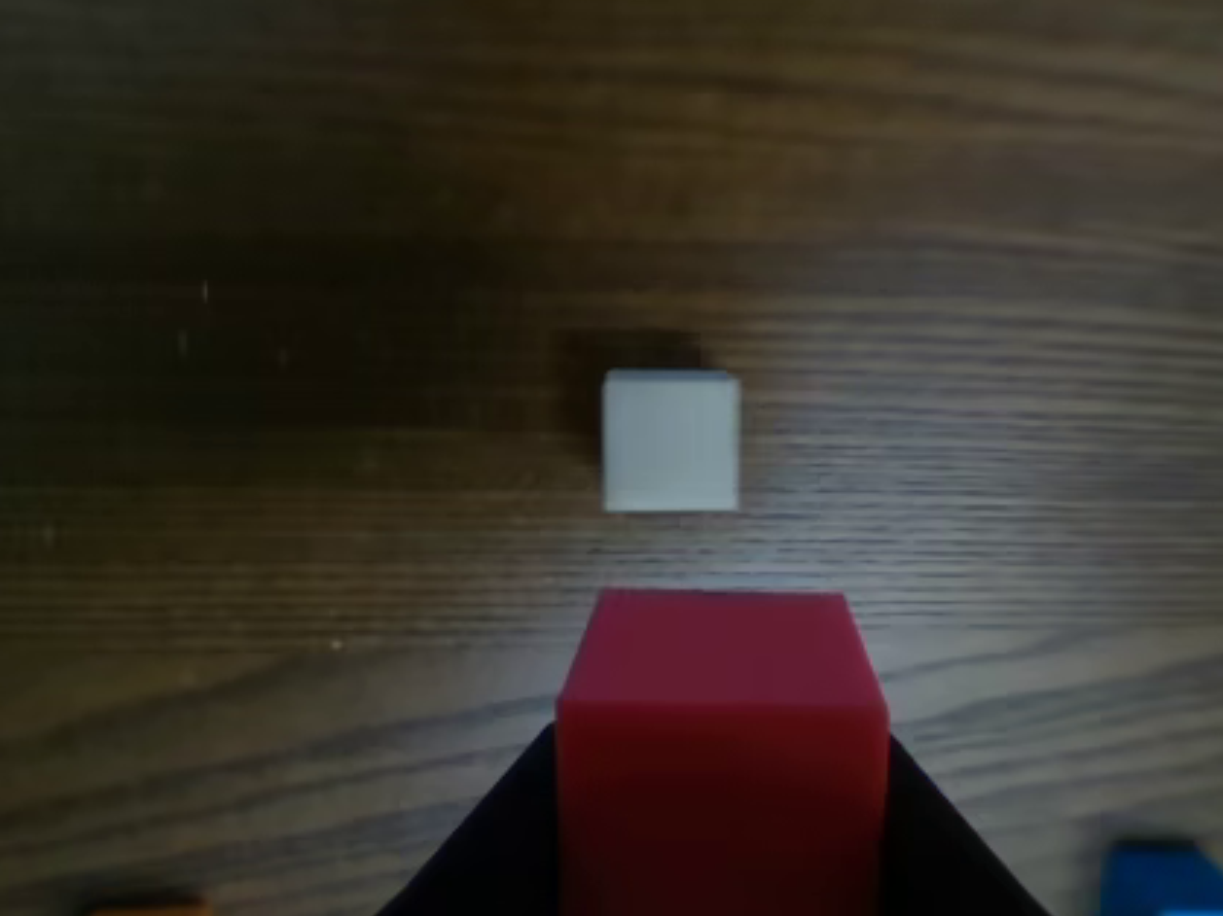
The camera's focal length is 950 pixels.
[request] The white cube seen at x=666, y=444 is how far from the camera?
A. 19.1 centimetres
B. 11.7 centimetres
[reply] A.
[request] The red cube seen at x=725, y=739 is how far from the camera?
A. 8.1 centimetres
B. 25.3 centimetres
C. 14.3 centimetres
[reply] A.
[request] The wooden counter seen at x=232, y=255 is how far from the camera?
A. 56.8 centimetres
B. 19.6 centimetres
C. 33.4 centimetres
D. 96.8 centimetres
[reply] B.
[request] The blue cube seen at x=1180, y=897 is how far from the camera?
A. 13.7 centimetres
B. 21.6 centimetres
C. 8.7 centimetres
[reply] B.
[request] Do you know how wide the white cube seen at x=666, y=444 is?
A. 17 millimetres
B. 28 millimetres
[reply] B.
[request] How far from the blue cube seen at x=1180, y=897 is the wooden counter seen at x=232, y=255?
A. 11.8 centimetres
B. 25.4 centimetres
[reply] B.
